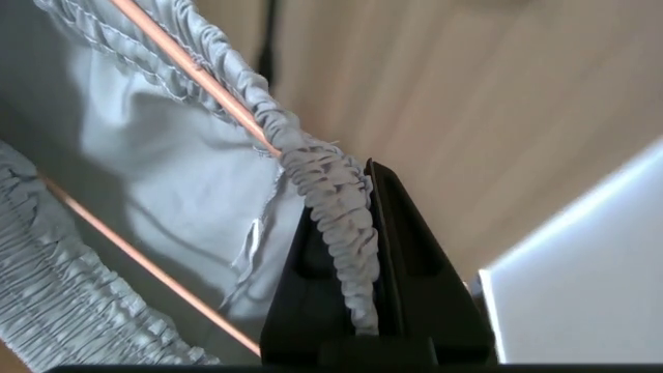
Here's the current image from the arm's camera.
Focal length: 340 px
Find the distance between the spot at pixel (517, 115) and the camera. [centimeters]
73.4
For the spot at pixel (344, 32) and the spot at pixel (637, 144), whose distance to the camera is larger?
spot at pixel (637, 144)
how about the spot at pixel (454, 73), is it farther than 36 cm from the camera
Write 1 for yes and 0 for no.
1
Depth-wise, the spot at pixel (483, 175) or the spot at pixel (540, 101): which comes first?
spot at pixel (540, 101)
